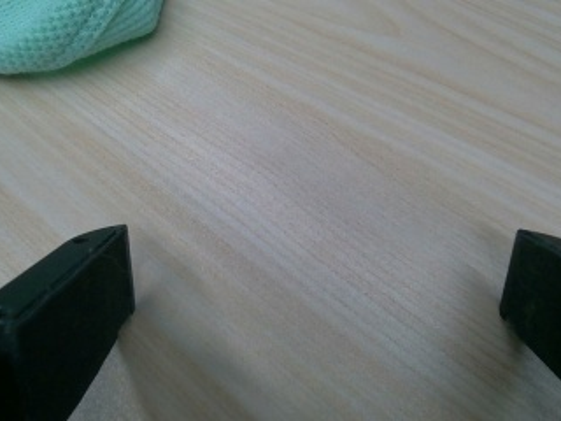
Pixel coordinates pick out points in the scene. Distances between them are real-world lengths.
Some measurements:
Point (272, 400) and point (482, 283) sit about six centimetres from each other.
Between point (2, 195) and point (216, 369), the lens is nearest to point (216, 369).
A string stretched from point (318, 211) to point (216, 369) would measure five centimetres.
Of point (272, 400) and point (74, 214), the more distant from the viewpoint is point (74, 214).
